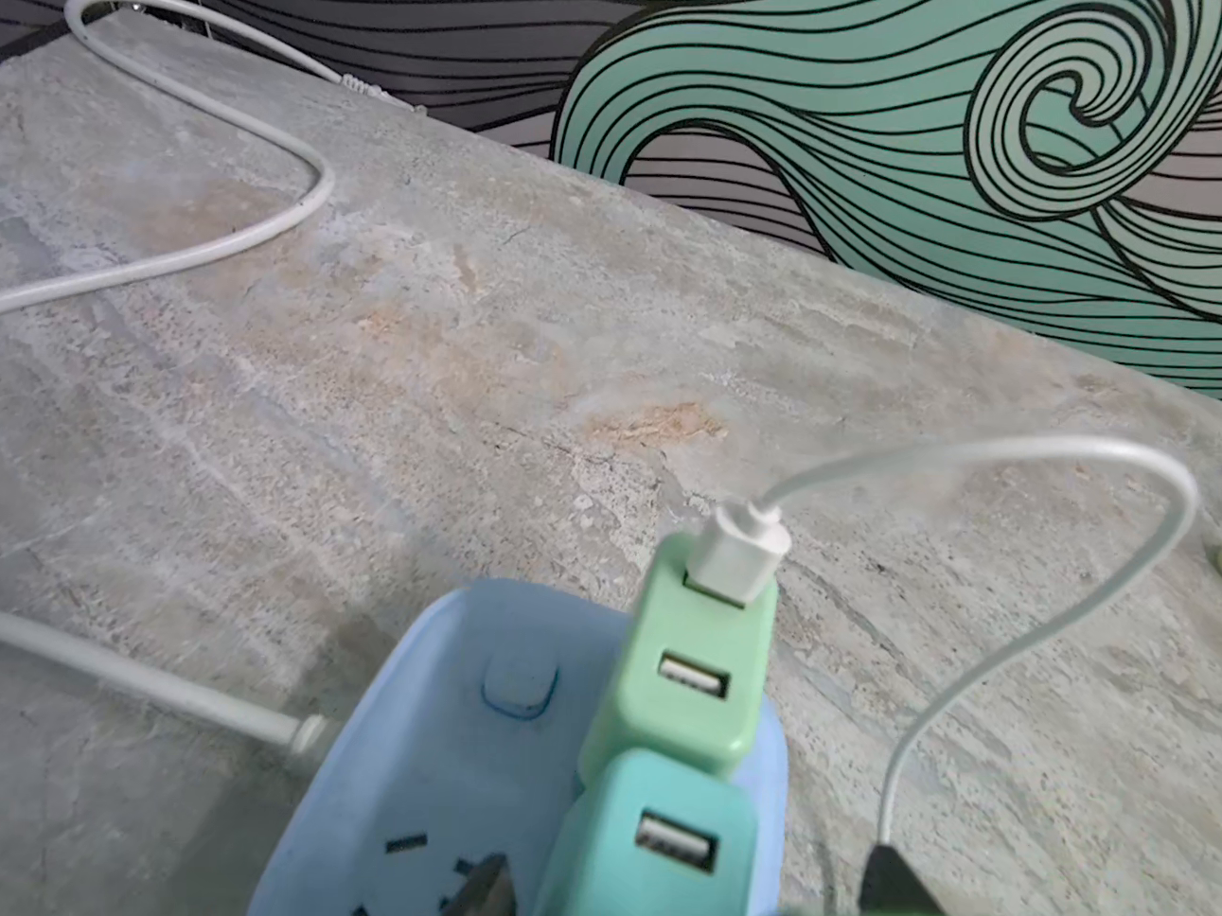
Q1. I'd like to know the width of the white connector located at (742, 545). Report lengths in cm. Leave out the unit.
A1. 1.5

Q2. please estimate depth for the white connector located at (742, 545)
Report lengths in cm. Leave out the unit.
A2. 11.2

